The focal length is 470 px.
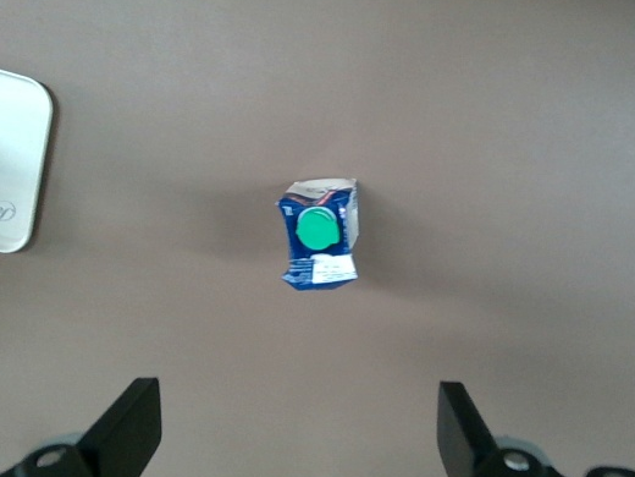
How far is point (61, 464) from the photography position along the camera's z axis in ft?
0.357

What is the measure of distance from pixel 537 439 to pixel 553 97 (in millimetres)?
437

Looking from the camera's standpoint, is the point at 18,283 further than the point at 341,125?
Yes

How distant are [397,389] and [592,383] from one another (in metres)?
0.250

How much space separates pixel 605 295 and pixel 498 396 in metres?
0.185

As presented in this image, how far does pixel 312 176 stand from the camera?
572 millimetres

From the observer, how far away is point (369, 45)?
0.537 meters

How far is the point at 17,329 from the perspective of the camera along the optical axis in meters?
0.642

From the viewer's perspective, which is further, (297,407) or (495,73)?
(297,407)

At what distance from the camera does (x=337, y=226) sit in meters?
0.378

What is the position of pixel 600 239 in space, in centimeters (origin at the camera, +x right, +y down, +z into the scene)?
(34.4, 0.1, 56.0)

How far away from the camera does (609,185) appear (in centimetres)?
54.7

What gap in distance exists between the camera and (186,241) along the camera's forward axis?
60.0 cm

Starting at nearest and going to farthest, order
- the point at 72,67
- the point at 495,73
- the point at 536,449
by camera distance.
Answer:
the point at 495,73, the point at 72,67, the point at 536,449

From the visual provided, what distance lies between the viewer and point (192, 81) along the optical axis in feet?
1.839

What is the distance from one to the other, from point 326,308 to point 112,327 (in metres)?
0.282

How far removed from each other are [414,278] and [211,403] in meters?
0.316

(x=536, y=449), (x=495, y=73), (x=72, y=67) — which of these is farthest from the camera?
(x=536, y=449)

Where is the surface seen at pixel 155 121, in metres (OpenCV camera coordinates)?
(-0.196, -0.142, 0.573)

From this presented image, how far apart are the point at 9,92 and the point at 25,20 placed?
0.088m

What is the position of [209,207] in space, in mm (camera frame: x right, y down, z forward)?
(-133, -39, 589)

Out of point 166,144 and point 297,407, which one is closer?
point 166,144

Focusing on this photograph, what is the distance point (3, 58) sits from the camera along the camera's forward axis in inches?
22.53
